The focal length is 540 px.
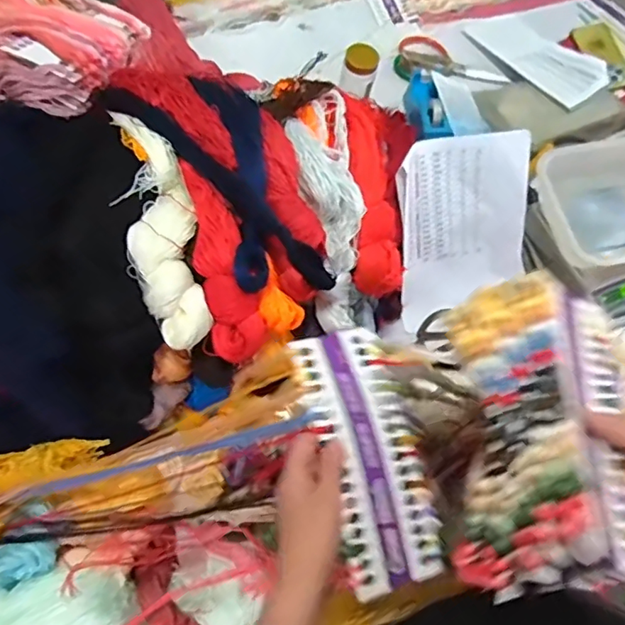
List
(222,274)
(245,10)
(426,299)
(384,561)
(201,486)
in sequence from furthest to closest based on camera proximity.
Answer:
1. (245,10)
2. (426,299)
3. (201,486)
4. (222,274)
5. (384,561)

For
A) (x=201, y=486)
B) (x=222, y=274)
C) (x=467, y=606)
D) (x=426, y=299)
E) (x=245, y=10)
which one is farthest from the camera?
(x=245, y=10)

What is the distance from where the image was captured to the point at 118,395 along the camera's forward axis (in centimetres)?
68.4

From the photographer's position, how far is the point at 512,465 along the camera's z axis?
398 mm

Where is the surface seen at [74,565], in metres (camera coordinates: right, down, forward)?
(-0.284, 0.301, 0.641)

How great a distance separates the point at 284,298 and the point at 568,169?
573mm

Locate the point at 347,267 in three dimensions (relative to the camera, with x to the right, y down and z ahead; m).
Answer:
(0.047, -0.060, 0.726)

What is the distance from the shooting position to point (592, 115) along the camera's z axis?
1036 millimetres

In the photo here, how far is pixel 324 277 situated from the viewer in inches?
26.20

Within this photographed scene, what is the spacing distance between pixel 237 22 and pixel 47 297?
85.1 centimetres

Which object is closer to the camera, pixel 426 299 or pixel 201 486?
pixel 201 486

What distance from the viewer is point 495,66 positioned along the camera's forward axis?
1093 mm

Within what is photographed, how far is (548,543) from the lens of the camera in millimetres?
365

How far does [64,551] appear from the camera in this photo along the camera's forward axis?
64.0 centimetres

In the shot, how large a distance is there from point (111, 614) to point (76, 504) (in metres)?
0.130

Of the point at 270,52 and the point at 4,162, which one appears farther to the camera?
the point at 270,52

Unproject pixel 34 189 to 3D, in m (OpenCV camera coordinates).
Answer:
(-0.333, -0.148, 0.645)

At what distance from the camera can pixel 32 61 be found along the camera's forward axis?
0.701 m

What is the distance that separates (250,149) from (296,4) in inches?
26.95

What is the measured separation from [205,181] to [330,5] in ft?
2.378

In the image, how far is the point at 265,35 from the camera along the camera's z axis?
3.630ft

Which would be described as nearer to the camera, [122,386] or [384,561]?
[384,561]

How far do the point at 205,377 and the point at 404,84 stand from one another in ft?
2.426
